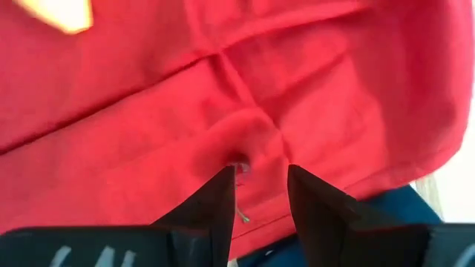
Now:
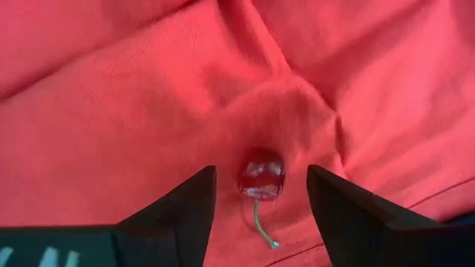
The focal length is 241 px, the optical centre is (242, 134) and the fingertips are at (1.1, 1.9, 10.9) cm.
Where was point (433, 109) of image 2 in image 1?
[346, 128]
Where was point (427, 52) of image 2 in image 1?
[339, 93]
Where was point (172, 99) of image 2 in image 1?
[179, 122]
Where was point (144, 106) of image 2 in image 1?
[162, 127]
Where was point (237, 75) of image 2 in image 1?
[220, 107]
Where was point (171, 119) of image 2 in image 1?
[178, 134]
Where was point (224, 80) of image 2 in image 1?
[211, 110]
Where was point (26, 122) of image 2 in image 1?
[87, 137]
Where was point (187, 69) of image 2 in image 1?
[189, 104]
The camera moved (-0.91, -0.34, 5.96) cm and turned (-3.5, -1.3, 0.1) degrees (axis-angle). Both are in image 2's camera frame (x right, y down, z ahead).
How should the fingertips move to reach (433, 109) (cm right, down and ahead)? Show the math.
Same point in image 1: (346, 128)
Lens distortion: small
Corrected for the turn = (346, 128) rotated by (3.5, 1.3, -0.1) degrees = (353, 113)
Shift in x = 353 − 433 = -80 px
Pixels from centre = 353 − 242 = 111 px
Depth = (focal length × move right − pixels from centre × move ahead) / shift = (241 × (-0.91) − 111 × 5.96) / (-80) = (-219.31 − 661.56) / (-80) = -880.87 / (-80) = 11.0 cm
Right of the camera ≈ 8.9 cm
Down from the camera ≈ -1.1 cm
Offset = (right, down, depth) − fingertips = (8.9, -1.1, 11.0) − (1.1, 1.9, 10.9) = (7.8, -3.0, 0.1) cm
Between the fingers? no
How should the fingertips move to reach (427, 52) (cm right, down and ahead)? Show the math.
Same point in image 1: (339, 93)
Lens distortion: small
Corrected for the turn = (339, 93) rotated by (3.5, 1.3, -0.1) degrees = (347, 77)
Shift in x = 347 − 427 = -80 px
Pixels from centre = 347 − 242 = 105 px
Depth = (focal length × move right − pixels from centre × move ahead) / shift = (241 × (-0.91) − 105 × 5.96) / (-80) = (-219.31 − 625.8) / (-80) = -845.11 / (-80) = 10.6 cm
Right of the camera ≈ 8.3 cm
Down from the camera ≈ -3.7 cm
Offset = (right, down, depth) − fingertips = (8.3, -3.7, 10.6) − (1.1, 1.9, 10.9) = (7.2, -5.6, -0.3) cm
Between the fingers? no
